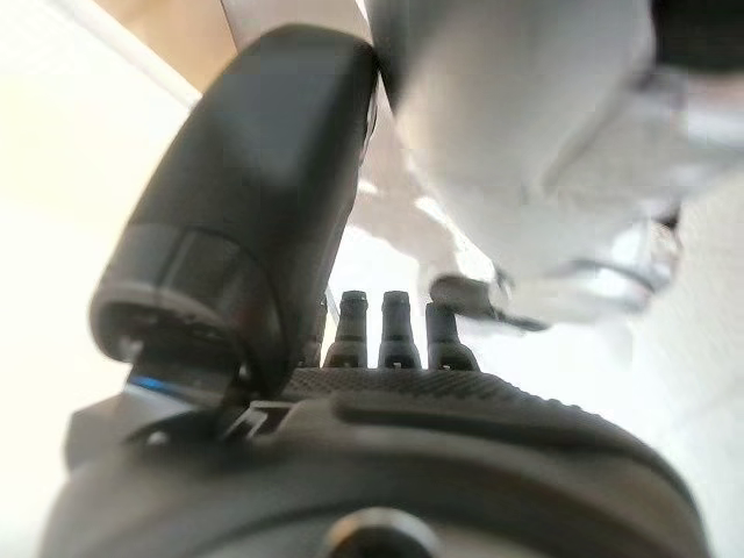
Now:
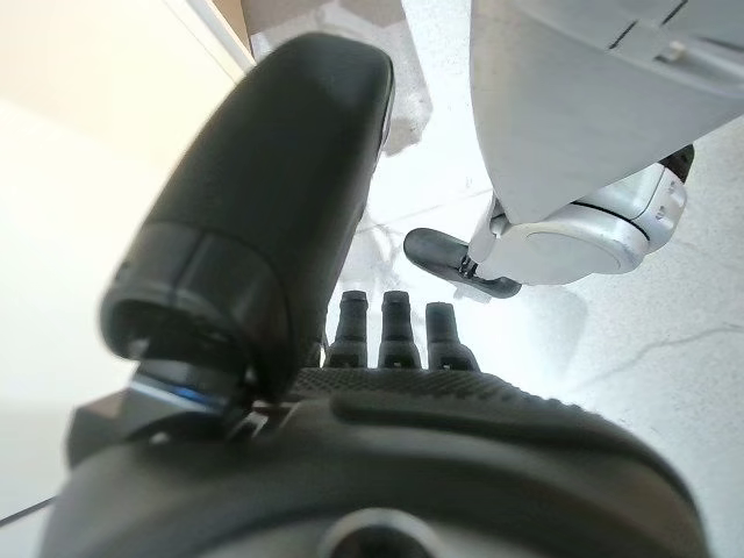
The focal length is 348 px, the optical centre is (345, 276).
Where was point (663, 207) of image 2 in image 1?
[656, 258]
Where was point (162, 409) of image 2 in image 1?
moved
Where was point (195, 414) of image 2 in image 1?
on the gripper
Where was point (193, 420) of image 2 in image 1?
on the gripper
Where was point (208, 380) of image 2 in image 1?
on the gripper
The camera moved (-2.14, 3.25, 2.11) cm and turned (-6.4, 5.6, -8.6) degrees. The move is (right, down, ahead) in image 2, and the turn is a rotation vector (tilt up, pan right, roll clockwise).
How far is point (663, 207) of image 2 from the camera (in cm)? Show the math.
In image 1: (656, 258)
Lens distortion: small
Without the rotation = (656, 258) rotated by (6.4, -5.6, 8.6) degrees = (603, 263)
Shift in x = 603 - 663 = -60 px
Pixels from centre = 603 - 345 = 258 px
Depth = (focal length × move right - pixels from centre × move ahead) / shift = (348 × (-2.14) - 258 × 2.11) / (-60) = (-744.72 - 544.38) / (-60) = -1289.1 / (-60) = 21.5 cm
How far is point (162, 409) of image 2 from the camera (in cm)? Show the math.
In image 1: it moved, so can't triangulate
Estimated depth ≈ 5.6 cm
